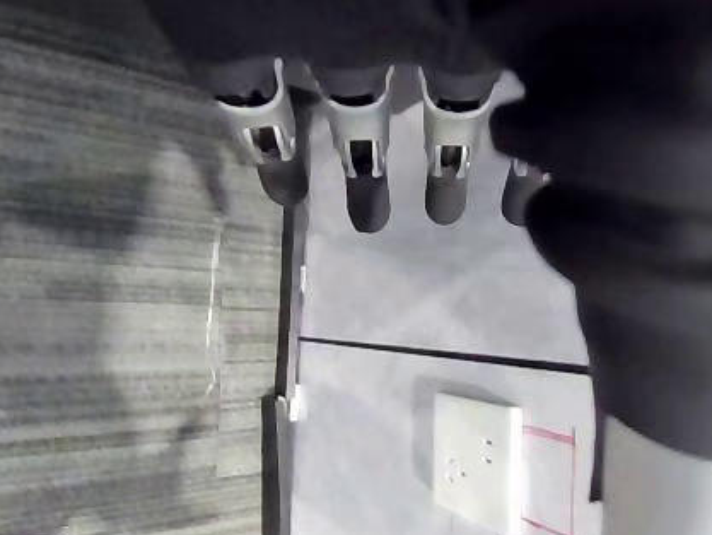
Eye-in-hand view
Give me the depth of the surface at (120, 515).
22.0 inches.
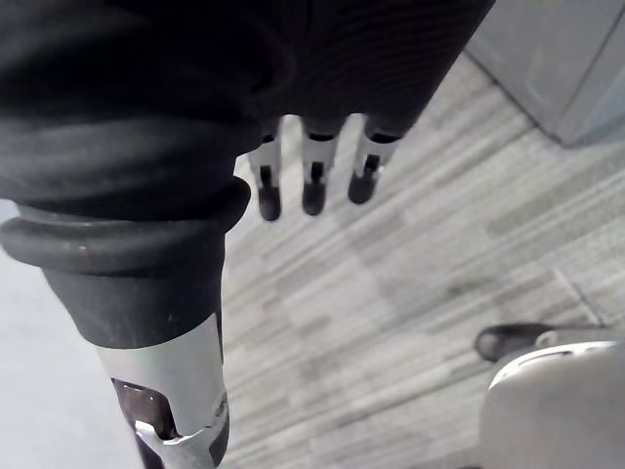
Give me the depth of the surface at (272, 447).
26.3 inches.
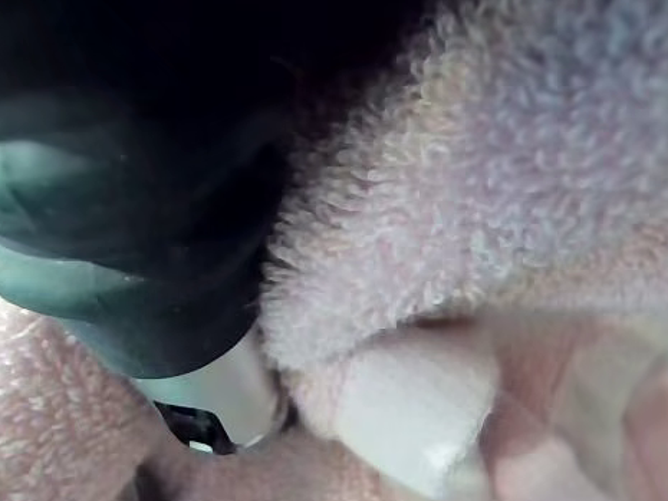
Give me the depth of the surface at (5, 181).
2.0 inches.
